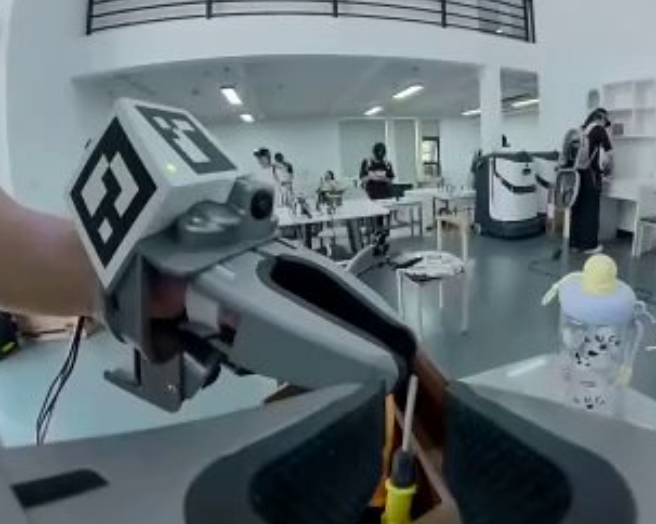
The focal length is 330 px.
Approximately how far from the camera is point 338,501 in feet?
0.29

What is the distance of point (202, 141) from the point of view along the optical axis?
0.600 ft

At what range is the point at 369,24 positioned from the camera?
3372 millimetres

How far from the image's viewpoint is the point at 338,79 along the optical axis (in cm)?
416.0

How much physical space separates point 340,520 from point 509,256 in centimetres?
347.9

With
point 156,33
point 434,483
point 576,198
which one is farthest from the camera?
point 156,33

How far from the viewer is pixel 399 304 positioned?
227.5cm

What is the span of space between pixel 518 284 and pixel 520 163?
1735 millimetres

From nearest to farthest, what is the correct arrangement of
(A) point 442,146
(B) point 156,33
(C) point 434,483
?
(C) point 434,483 < (B) point 156,33 < (A) point 442,146

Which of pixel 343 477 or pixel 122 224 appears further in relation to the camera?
pixel 122 224

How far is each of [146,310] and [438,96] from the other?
555.9 centimetres

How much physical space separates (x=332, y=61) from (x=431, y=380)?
13.972ft

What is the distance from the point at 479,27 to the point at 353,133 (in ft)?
8.85

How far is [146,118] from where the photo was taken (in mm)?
151

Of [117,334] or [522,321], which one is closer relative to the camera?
[117,334]

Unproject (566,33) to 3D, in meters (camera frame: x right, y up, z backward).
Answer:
(2.979, 3.021, -2.901)

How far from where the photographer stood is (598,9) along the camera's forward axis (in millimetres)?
2348

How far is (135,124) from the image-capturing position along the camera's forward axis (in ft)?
0.46

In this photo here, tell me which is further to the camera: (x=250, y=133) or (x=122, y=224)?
(x=250, y=133)

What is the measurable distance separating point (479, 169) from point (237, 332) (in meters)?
4.08

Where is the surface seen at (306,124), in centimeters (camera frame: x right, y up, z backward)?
(-43.9, 233.6, -540.9)

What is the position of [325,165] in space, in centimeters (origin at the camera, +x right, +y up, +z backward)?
(-7.4, 166.3, -559.4)

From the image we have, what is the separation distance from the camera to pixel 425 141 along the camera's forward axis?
17.037 feet
